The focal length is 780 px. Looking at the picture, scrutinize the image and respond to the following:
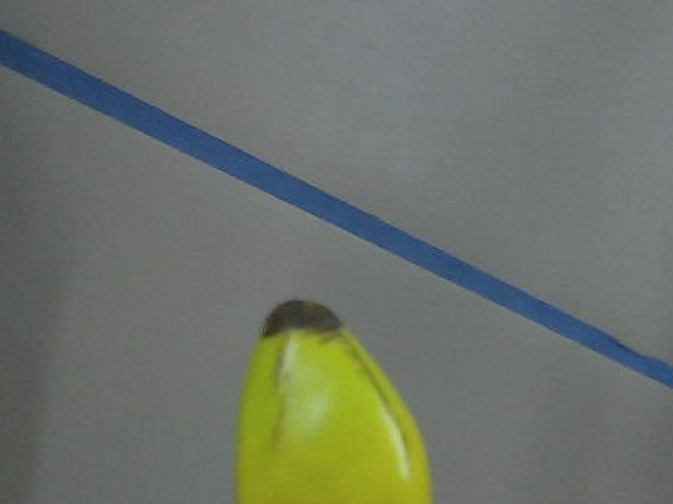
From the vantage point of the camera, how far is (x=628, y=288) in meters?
0.37

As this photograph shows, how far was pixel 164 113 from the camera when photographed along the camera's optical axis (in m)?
0.26

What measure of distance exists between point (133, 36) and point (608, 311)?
0.24m

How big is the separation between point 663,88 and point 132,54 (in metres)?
0.26

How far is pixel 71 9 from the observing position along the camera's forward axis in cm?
24.7

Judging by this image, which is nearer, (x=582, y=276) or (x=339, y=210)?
(x=339, y=210)

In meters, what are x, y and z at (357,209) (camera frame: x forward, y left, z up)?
(0.299, -0.008, 0.016)

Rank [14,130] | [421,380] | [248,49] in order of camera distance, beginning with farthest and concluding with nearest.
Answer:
[421,380] → [248,49] → [14,130]

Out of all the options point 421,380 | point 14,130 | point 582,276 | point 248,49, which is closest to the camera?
point 14,130

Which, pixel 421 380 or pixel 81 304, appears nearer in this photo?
pixel 81 304

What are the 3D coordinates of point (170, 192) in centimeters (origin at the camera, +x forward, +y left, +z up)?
(26.1, 5.6, 2.0)

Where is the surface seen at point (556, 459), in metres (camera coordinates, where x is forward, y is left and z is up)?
(0.345, -0.095, -0.090)

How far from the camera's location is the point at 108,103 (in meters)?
0.25

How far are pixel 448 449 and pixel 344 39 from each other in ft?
0.55

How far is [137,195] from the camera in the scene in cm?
25.5

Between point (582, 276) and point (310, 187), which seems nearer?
point (310, 187)

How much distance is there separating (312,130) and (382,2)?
0.06m

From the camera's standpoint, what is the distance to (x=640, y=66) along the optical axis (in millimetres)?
383

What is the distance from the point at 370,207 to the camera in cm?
30.2

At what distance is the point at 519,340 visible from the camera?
13.27 inches

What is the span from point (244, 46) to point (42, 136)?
3.11 inches

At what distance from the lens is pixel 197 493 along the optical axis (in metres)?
0.26

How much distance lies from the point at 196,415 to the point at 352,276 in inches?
3.10
